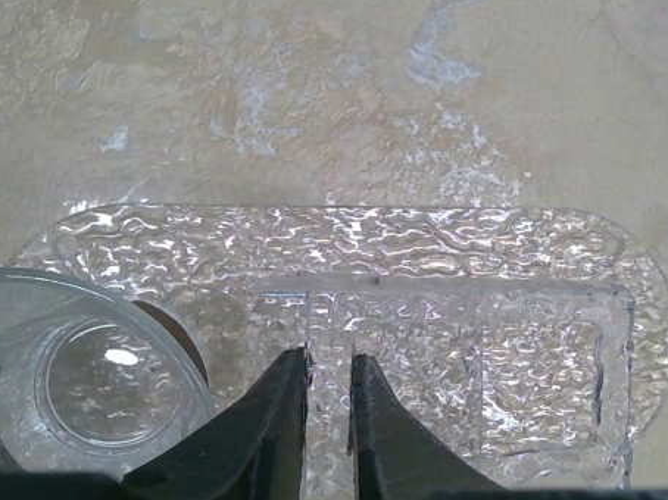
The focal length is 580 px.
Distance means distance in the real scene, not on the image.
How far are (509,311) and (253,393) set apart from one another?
0.16 m

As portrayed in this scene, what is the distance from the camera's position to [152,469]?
0.07 meters

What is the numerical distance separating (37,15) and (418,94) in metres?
0.15

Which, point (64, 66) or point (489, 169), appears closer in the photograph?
point (64, 66)

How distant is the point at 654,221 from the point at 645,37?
86 mm

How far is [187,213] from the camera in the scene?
22.8 cm

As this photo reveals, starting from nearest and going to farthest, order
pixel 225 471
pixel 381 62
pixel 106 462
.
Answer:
pixel 225 471
pixel 106 462
pixel 381 62

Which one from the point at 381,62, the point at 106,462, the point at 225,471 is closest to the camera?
the point at 225,471

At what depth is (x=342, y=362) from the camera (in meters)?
0.23

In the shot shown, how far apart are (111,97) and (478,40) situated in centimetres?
15.4

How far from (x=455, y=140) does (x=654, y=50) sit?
108 millimetres

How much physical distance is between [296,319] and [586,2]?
0.634ft

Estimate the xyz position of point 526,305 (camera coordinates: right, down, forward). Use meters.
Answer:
(0.084, 0.024, 0.245)

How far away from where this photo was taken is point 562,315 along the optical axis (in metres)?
0.25

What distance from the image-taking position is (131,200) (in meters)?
0.23

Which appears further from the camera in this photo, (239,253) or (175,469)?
(239,253)

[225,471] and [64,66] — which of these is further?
[64,66]

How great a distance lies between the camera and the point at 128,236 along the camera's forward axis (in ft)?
0.74

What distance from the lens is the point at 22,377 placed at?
0.20 metres

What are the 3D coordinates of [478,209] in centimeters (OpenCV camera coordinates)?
(6.3, -1.7, 24.6)

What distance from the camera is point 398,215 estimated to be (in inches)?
9.48

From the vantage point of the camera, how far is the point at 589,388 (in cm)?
24.7

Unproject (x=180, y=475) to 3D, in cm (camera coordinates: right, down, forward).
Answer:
(-1.9, 2.8, 7.2)
